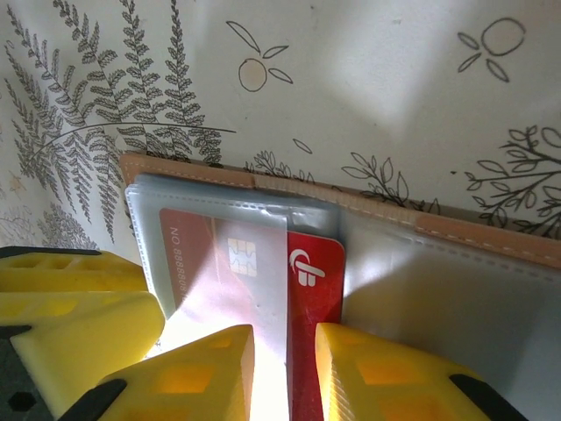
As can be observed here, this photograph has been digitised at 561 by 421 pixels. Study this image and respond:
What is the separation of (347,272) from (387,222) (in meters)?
0.017

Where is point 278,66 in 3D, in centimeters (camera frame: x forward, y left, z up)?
(7.9, 0.1, 3.3)

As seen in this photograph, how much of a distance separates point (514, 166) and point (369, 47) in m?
0.035

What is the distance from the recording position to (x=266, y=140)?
3.50 inches

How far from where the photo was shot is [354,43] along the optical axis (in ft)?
0.223

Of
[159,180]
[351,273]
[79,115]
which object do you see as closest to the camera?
[351,273]

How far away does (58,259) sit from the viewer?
0.133 m

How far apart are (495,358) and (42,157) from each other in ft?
0.654

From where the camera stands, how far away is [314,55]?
2.90 inches

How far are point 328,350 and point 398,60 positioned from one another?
0.062 m

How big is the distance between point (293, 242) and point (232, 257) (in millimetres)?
22

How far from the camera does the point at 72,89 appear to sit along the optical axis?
0.430 feet

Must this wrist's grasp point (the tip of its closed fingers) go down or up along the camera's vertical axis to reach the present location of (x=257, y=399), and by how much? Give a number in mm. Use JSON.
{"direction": "down", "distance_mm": 33}

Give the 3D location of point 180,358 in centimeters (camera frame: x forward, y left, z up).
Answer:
(7.2, 2.2, -3.1)

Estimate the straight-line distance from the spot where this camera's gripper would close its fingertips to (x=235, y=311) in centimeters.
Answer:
2.1

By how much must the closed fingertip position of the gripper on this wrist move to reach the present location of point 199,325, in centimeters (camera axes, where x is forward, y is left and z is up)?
(2.8, 3.1, -0.5)

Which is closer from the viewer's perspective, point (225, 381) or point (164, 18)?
point (225, 381)

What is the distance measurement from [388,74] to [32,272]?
0.432 feet

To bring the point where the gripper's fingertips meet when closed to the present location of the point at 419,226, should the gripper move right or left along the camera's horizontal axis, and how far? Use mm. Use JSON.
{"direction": "right", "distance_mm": 27}

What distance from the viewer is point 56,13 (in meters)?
0.119

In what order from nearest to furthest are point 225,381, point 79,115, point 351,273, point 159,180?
1. point 225,381
2. point 351,273
3. point 159,180
4. point 79,115

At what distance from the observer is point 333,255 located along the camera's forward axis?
82 mm

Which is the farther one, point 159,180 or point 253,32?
point 159,180

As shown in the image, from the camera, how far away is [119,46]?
0.351 feet

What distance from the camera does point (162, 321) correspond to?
117 millimetres

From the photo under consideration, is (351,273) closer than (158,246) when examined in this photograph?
Yes

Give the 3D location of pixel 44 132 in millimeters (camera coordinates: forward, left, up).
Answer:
(157, 111, 36)
